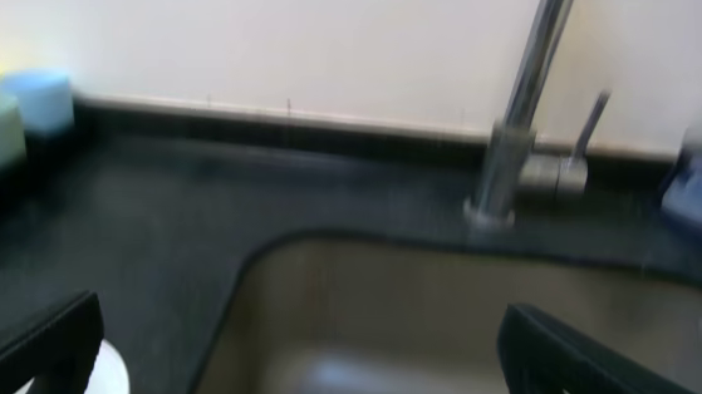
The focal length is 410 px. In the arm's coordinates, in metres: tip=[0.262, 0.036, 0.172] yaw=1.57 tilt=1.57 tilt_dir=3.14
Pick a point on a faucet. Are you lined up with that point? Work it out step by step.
Faucet: at (530, 85)
Where the gripper would land if lowered straight down: below the picture
Gap right in the picture ≈ 0.182 m
Gap up in the picture ≈ 0.261 m
Picture right, in the arm's axes = (cos(yaw), sin(yaw)) = (cos(1.57), sin(1.57)) = (0.001, 1.000)
Picture up, in the arm's axes = (-sin(yaw), cos(yaw)) = (-1.000, 0.001)
Move = gap right * picture right + gap up * picture up = 0.182 * (0.001, 1.000) + 0.261 * (-1.000, 0.001) = (-0.261, 0.182) m
Goal = tip + move = (0.262, 0.036) + (-0.261, 0.182) = (0.001, 0.218) m
Distance to move = sqrt((-0.261)^2 + 0.182^2) = 0.318 m
Lined up (within 0.02 m)? 0.318 >= 0.02, so no
